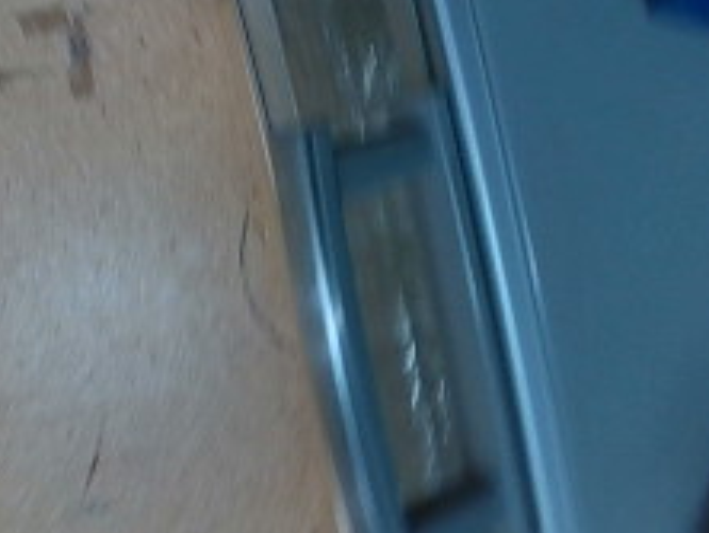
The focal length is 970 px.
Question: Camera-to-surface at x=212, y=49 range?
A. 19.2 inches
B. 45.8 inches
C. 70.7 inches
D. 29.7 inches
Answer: A

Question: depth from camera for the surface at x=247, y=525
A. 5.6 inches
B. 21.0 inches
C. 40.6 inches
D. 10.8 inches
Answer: B

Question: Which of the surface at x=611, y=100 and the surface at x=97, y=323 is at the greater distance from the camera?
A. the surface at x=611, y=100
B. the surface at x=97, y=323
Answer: B

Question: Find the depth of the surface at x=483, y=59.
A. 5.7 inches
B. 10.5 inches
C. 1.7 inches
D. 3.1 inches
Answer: B

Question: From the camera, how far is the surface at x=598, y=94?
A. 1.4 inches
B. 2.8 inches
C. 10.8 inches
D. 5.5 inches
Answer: C

